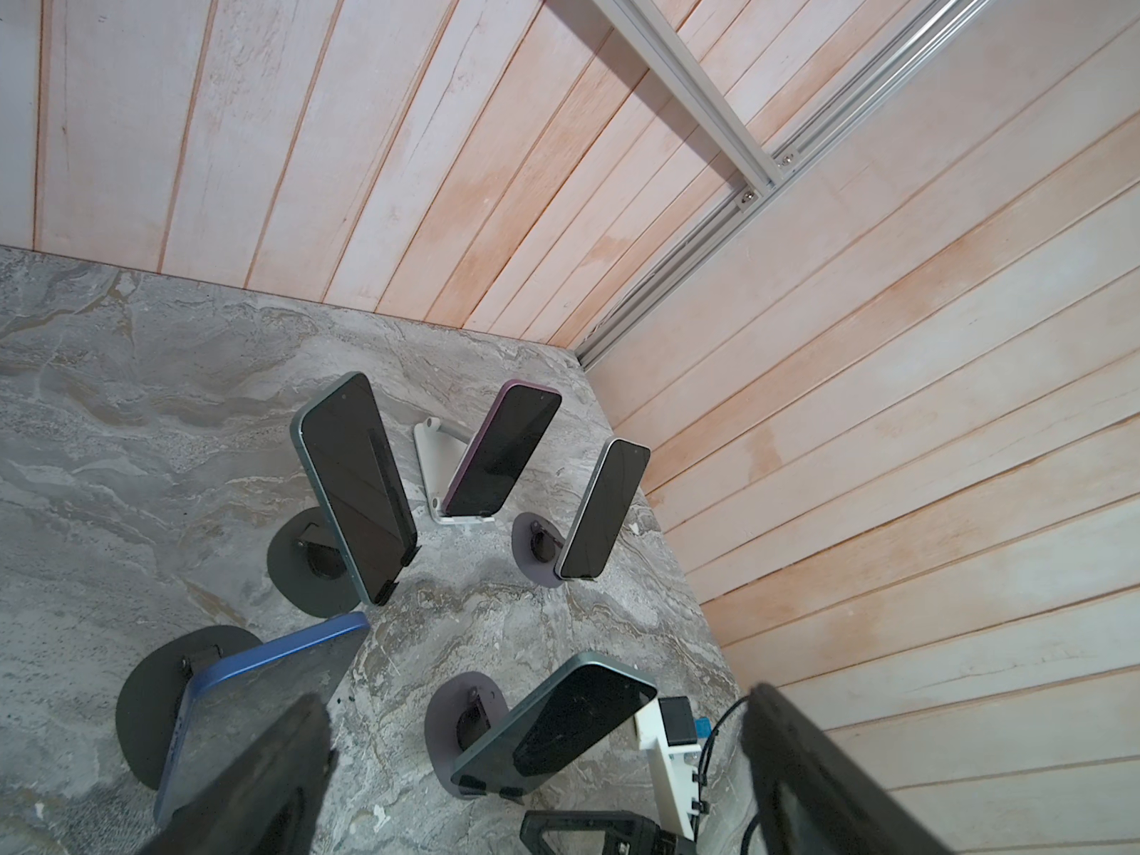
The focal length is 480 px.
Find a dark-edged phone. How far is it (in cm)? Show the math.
Location: (524, 407)
Edges: (463, 516), (537, 384)
Apparent span = sqrt((537 - 463)**2 + (516 - 384)**2) = 151 px
Real span ~ 14.9 cm
Distance from the camera = focal length * real span / apparent span = 480 * 14.9 / 151 = 47.4 cm
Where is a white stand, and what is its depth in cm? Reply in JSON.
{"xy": [443, 443], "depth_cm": 52.0}
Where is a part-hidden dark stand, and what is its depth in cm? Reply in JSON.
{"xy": [467, 707], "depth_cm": 40.4}
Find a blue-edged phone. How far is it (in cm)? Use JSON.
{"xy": [248, 687], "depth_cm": 18.8}
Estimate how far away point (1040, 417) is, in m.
0.530
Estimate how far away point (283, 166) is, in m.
0.409
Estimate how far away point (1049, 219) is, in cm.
51.9
